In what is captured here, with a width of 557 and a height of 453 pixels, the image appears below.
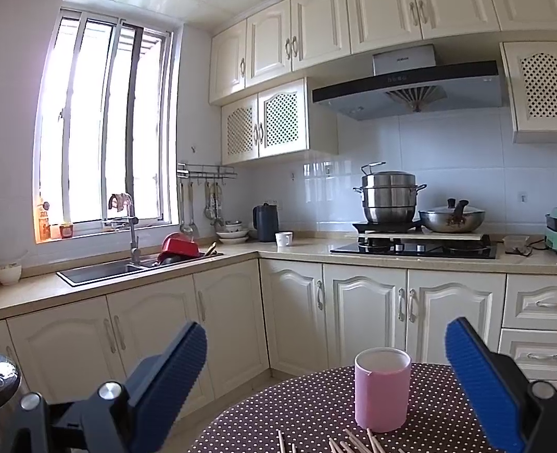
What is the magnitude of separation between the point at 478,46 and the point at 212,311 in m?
1.733

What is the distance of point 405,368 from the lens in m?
0.357

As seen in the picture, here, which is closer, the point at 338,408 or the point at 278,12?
the point at 338,408

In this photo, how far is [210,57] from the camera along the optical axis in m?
2.156

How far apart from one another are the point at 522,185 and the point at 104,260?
2155 millimetres

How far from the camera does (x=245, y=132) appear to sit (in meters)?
2.109

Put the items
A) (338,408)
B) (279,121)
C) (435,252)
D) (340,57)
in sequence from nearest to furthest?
(338,408), (435,252), (340,57), (279,121)

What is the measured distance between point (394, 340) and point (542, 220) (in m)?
0.939

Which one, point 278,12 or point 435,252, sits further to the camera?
point 278,12

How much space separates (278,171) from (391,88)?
119.3 cm

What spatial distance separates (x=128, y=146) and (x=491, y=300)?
81.05 inches

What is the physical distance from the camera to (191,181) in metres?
2.101

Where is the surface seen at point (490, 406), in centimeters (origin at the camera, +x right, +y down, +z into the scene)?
(5.6, 5.0, 6.3)

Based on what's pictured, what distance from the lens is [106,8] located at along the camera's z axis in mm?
1549

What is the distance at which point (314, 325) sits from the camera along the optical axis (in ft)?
4.861

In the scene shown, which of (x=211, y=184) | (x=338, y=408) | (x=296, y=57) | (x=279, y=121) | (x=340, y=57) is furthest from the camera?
(x=211, y=184)

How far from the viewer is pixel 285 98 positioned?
6.073 ft

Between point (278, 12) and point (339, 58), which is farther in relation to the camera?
point (278, 12)

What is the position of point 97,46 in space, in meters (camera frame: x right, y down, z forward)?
(-1.218, -1.148, 1.587)

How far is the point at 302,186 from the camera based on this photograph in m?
2.158

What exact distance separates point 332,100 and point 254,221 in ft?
3.219

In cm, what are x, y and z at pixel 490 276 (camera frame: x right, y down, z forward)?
(73.0, 17.1, 92.9)

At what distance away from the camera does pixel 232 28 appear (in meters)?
2.007
